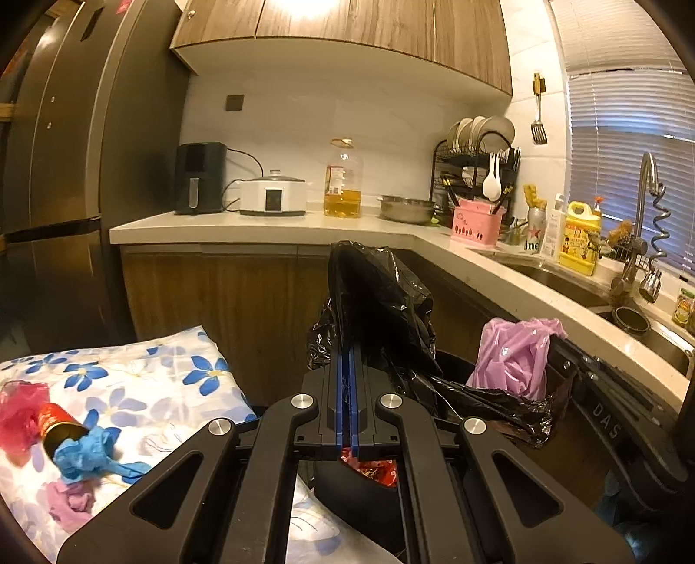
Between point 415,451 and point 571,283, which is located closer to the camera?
point 415,451

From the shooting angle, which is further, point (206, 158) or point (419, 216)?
point (419, 216)

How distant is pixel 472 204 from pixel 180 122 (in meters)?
1.34

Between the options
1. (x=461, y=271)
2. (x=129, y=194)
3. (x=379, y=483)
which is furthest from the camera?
(x=129, y=194)

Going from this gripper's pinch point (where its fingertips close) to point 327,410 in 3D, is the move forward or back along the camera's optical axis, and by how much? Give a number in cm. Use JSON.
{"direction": "back", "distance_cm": 5.3}

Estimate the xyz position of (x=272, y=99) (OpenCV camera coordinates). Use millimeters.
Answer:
(-355, -899, 1046)

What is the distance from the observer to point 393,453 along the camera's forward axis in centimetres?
6.4

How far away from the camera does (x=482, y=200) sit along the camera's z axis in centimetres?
94.8

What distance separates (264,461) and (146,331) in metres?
1.00

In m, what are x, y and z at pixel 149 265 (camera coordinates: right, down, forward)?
(-0.624, -0.057, 0.688)

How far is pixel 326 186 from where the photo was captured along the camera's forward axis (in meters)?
1.06

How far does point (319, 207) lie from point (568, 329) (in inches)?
45.58

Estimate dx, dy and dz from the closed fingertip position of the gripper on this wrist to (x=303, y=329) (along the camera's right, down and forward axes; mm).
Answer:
(-137, 112, 726)

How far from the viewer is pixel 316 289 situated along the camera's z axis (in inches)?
32.20

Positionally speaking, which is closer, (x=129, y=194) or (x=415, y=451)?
(x=415, y=451)

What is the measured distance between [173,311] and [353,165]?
0.88 meters

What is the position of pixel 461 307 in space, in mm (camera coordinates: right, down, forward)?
(266, 54, 575)

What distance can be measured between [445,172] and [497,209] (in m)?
0.65

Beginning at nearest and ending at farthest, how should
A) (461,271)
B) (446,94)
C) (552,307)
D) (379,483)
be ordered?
(379,483)
(552,307)
(461,271)
(446,94)

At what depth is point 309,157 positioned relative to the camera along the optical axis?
1.18 metres

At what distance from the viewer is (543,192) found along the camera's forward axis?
0.82 m

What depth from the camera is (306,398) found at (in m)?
0.08

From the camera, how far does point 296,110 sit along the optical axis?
108.9 cm

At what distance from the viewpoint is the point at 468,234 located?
2.504 feet

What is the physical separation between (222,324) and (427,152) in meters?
1.27

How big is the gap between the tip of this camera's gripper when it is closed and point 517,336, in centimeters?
11.8

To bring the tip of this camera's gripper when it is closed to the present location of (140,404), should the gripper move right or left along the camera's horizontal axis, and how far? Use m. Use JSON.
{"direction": "left", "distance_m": 0.279}
